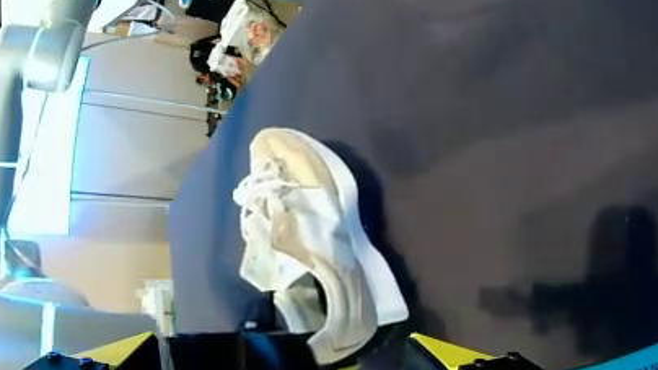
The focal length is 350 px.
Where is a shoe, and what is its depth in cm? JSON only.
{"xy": [311, 242], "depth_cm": 31.7}
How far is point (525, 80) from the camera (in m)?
0.242
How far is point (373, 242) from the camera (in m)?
0.400
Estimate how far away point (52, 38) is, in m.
0.459
